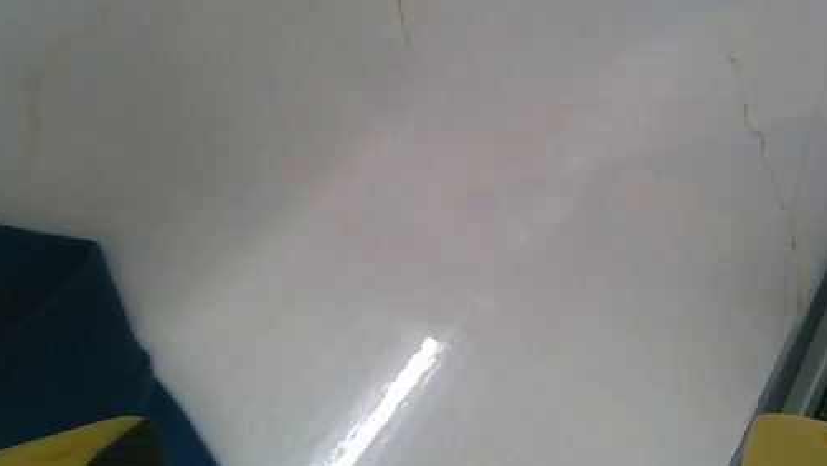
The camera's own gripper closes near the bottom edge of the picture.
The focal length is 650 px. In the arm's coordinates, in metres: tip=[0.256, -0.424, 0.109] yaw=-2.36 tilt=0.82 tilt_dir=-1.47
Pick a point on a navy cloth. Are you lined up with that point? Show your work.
Navy cloth: pixel (12, 359)
Going straight down, the gripper lands at: (262, 392)
Gap right in the picture ≈ -0.055 m
Gap up in the picture ≈ 0.011 m
Picture right, in the arm's axes = (cos(yaw), sin(yaw)) = (cos(-2.36), sin(-2.36)) = (-0.710, -0.704)
Picture up, in the arm's axes = (-sin(yaw), cos(yaw)) = (0.704, -0.710)
Move = gap right · picture right + gap up · picture up = -0.055 · (-0.710, -0.704) + 0.011 · (0.704, -0.710) = (0.047, 0.031) m
Target = tip + move = (0.256, -0.424) + (0.047, 0.031) = (0.303, -0.393) m
Length of the move = √(0.047² + 0.031²) = 0.056 m
Lined up (within 0.02 m)? 0.056 ≥ 0.02, so no
